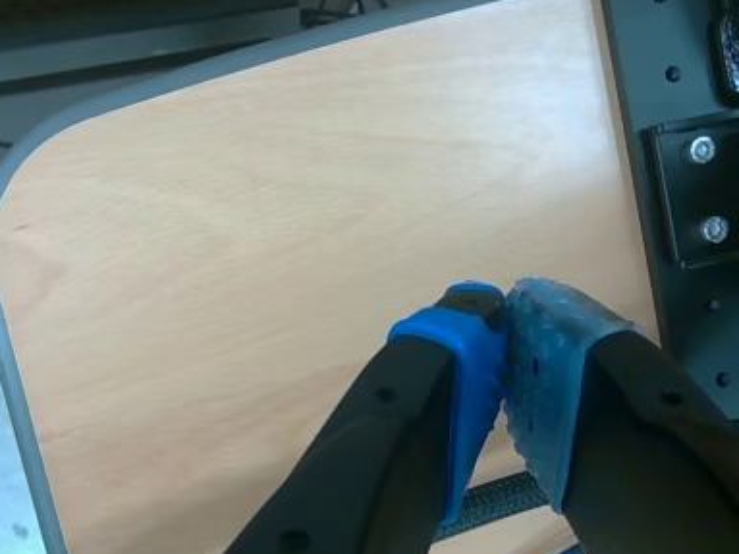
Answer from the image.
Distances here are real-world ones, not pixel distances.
Quick check: how far is pixel <259, 398> from pixel <676, 271>? -> roughly 165 mm
Quick check: how far is pixel <313, 421> from pixel <342, 74>? -> roughly 129 mm
Quick check: how far is pixel <14, 22> from pixel <321, 118>? -> roughly 265 mm
Which one is less deep in the scene, pixel <709, 479> or pixel <321, 118>? -> pixel <709, 479>
Depth comparison between pixel <14, 22> and pixel <259, 398>: which is farther? -> pixel <14, 22>
Depth to pixel <313, 421>, please. -> roughly 286 mm
